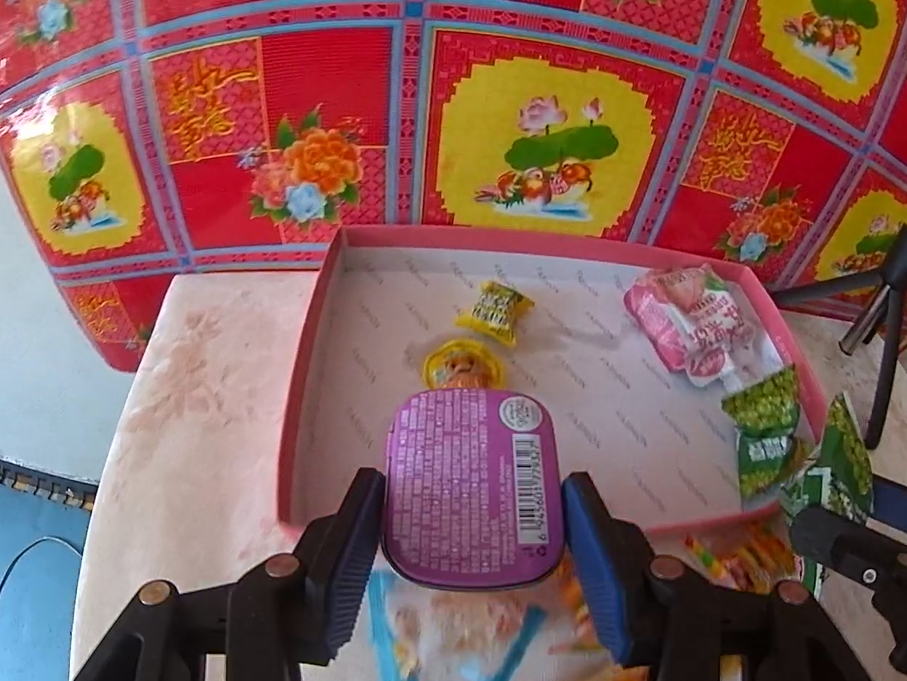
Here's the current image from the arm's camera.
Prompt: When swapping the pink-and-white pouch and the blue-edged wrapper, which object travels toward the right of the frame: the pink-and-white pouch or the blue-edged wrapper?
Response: the blue-edged wrapper

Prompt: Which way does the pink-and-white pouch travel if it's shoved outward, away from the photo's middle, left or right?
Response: right

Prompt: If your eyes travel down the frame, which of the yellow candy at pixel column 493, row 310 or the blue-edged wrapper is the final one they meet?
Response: the blue-edged wrapper

